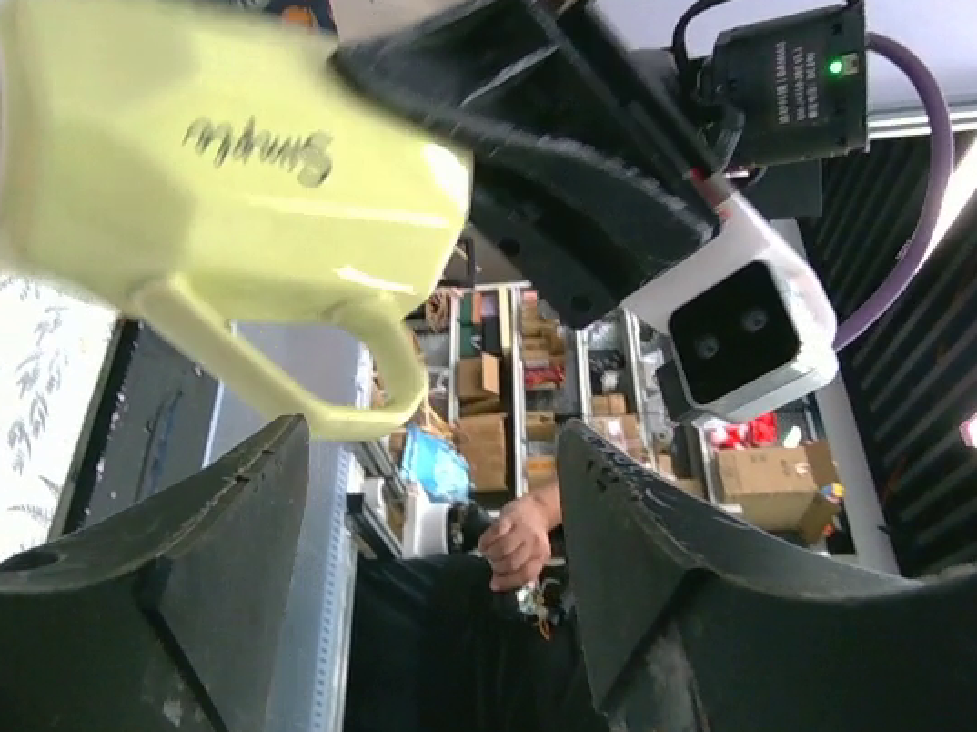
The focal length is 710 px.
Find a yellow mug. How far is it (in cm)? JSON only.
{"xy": [162, 152], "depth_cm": 14.6}
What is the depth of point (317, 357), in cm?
81.0
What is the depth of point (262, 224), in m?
0.17
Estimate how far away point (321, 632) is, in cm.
82.6
